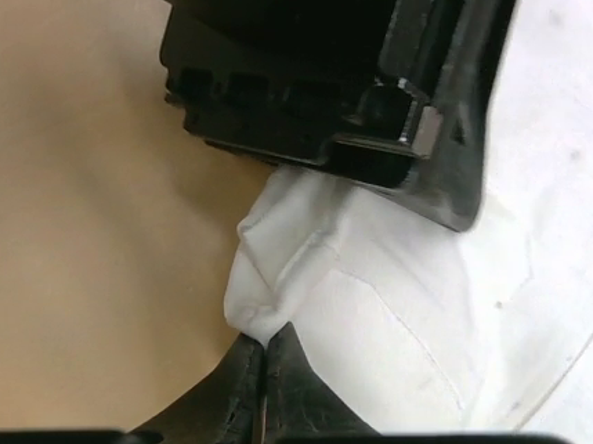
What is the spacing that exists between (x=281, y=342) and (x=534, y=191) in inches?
4.78

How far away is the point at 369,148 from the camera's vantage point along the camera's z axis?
12.2 cm

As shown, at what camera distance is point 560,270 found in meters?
0.196

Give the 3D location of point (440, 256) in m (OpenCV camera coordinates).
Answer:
(0.049, 0.012, 0.186)

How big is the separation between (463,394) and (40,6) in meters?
0.198

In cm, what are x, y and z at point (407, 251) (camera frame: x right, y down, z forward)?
(3.7, 1.0, 18.3)

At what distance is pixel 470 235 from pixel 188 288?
0.101 metres

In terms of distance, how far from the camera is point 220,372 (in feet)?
0.340

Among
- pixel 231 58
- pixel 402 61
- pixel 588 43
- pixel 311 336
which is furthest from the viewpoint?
pixel 588 43

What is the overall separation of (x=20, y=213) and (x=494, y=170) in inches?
6.56

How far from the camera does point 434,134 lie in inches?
4.41

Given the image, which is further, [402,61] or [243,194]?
[243,194]

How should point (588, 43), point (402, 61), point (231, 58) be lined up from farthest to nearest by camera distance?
point (588, 43) → point (231, 58) → point (402, 61)

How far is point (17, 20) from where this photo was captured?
19.2cm

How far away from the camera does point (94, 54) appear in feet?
0.643

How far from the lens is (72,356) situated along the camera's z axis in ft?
0.618

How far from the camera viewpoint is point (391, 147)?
0.107 metres

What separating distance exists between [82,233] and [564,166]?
175mm

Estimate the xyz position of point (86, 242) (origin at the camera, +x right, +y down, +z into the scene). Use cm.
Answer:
(-7.4, 0.7, 19.2)

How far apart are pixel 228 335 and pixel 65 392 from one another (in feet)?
0.199

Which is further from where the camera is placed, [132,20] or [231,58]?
[132,20]

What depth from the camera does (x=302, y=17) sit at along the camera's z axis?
10.9cm
